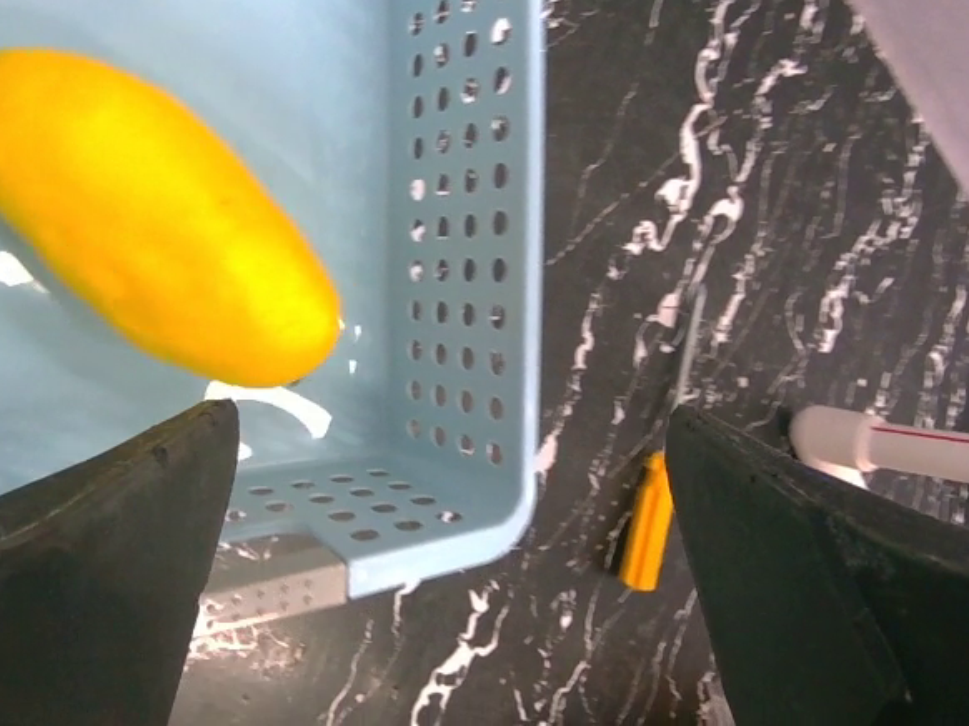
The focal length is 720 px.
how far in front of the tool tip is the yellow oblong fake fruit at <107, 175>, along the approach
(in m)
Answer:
0.069 m
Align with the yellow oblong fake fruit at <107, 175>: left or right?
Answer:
Left
